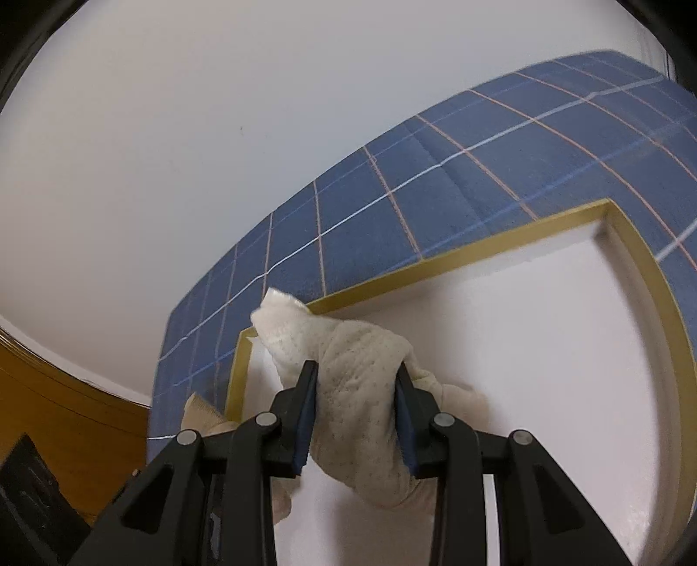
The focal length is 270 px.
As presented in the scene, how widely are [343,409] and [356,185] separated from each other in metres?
0.29

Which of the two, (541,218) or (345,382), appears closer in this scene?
(345,382)

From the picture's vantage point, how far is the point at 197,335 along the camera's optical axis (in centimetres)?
41.8

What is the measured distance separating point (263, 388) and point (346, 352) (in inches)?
6.97

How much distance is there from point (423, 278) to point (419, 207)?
0.09m

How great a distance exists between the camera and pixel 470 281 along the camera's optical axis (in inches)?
6.88

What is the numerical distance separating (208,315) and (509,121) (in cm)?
52.7

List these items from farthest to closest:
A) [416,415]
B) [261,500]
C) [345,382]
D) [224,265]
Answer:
[224,265]
[345,382]
[416,415]
[261,500]

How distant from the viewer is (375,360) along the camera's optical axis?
0.364 ft

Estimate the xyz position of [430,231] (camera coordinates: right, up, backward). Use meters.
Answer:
(0.069, 0.058, -0.223)

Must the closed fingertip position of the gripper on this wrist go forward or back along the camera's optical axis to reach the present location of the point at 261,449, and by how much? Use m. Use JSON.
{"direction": "back", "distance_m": 0.065}

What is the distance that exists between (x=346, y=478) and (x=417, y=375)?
0.192ft

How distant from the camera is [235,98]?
9.85 inches

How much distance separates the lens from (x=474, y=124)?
0.814 ft

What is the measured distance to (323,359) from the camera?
117mm

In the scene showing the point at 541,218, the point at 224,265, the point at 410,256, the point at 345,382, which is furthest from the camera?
the point at 224,265

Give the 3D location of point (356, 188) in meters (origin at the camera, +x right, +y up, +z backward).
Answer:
(0.006, 0.137, -0.318)

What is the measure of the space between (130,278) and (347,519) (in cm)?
60.3

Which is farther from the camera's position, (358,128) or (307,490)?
(358,128)

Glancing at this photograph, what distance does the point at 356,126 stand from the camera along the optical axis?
317 millimetres

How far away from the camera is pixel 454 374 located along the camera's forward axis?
0.15m

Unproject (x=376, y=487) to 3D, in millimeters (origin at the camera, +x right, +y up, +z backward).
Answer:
(11, -80, -93)

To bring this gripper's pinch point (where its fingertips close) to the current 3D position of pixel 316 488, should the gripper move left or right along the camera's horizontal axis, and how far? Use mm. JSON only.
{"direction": "left", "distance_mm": 29}

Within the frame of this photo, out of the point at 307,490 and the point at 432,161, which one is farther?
the point at 432,161

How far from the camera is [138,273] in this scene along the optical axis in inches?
17.36

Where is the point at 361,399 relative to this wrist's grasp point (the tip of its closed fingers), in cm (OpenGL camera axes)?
(0.3, -0.5, 2.6)

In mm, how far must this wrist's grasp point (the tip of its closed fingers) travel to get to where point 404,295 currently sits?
91
